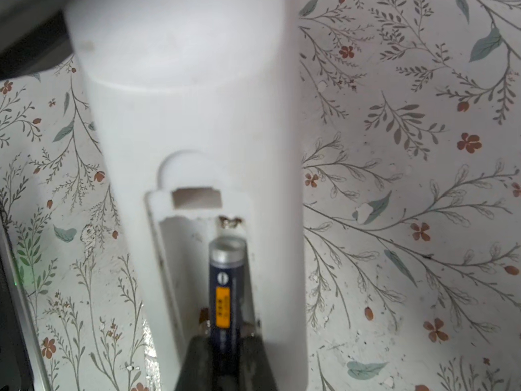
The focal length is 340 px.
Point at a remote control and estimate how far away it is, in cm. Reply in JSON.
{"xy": [192, 107], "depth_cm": 6.8}
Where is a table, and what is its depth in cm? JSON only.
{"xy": [479, 184], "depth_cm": 25.2}
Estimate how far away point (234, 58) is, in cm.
6.4
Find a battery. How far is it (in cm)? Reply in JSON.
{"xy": [224, 283], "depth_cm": 8.5}
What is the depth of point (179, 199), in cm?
7.9
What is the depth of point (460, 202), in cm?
25.0
